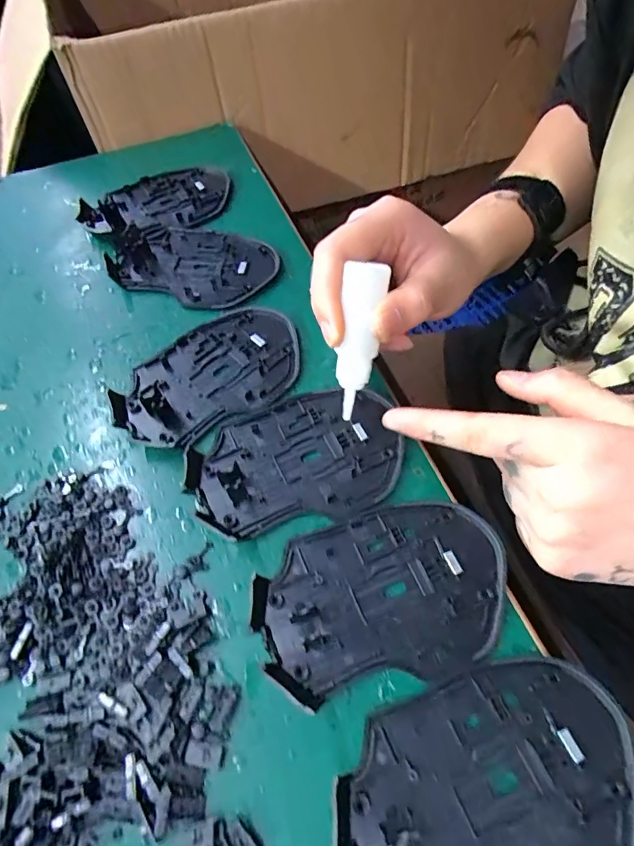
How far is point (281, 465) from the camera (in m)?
0.234
